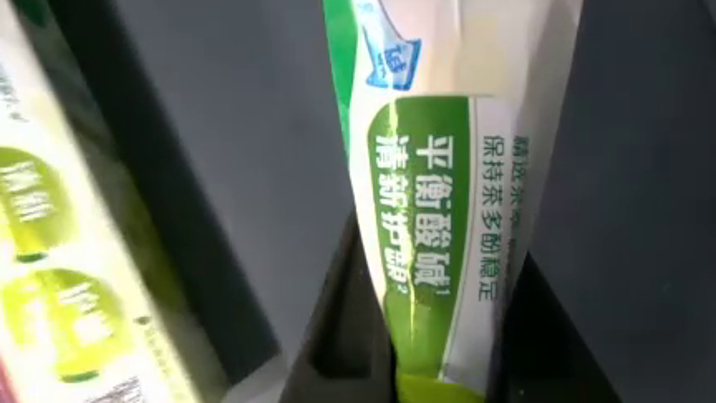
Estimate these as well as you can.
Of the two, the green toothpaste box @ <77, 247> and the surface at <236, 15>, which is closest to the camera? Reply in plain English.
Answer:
Of the green toothpaste box @ <77, 247> and the surface at <236, 15>, the one in front from the camera's view is the green toothpaste box @ <77, 247>.
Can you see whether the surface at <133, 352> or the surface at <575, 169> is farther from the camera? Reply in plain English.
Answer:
Between the surface at <133, 352> and the surface at <575, 169>, the greater distance from the camera belongs to the surface at <575, 169>.
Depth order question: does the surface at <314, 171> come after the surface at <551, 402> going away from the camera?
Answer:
Yes
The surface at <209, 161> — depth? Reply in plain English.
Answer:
In camera coordinates, the surface at <209, 161> has a depth of 0.206 m.
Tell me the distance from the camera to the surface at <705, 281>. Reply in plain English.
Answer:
As far as I can tell, the surface at <705, 281> is 0.218 m from the camera.
